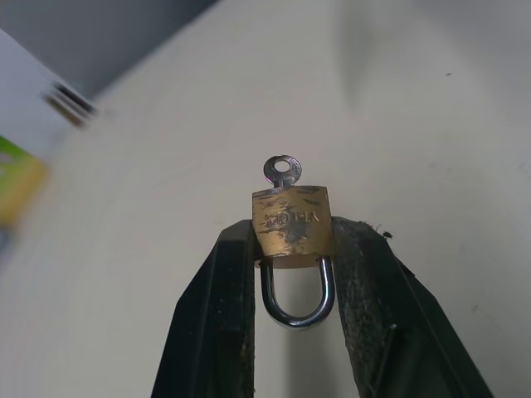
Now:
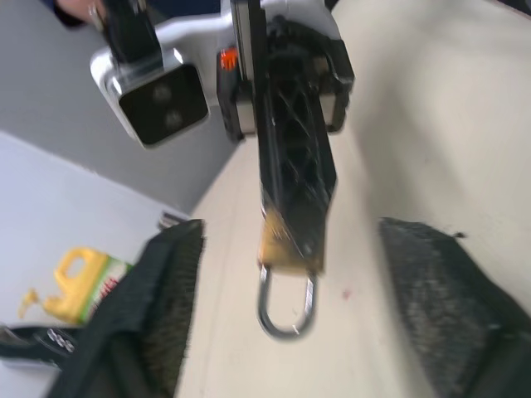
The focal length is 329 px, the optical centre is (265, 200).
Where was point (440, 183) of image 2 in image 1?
[472, 79]
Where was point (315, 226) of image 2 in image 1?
moved
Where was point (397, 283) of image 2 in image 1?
on the gripper
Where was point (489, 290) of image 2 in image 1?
on the gripper
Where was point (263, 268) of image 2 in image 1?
moved
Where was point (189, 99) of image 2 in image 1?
out of view
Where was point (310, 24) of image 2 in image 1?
out of view
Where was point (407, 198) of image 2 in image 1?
[419, 94]
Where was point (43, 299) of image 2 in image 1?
out of view
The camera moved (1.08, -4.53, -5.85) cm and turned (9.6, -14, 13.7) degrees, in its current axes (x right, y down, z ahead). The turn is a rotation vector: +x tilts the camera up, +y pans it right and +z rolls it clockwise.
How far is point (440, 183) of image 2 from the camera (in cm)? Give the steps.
In image 1: (472, 79)
Lens distortion: small
Without the rotation = (472, 79) rotated by (-9.6, 14, -13.7) degrees = (551, 61)
Parallax in y = 61 - 183 = -122 px
Pixels from centre = 61 - 200 = -139 px
Depth = (focal length × move down - pixels from centre × move ahead) / parallax = (329 × (-4.53) - (-139) × (-5.85)) / (-122) = (-1490.37 - 813.15) / (-122) = -2303.52 / (-122) = 18.9 cm
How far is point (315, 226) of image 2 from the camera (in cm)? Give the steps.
In image 1: it moved, so can't triangulate
Depth by eye ≈ 11.5 cm
